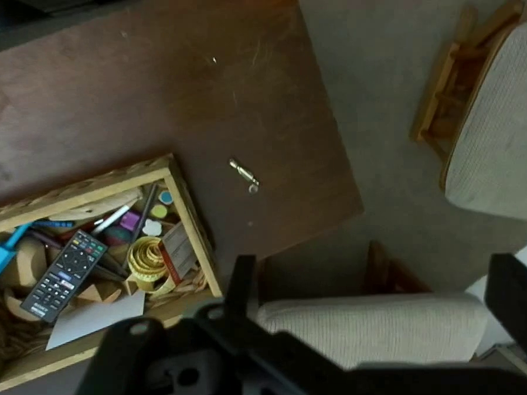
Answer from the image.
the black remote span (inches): 5.4
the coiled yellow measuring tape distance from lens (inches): 24.3
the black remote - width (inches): 2.0
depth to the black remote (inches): 23.5
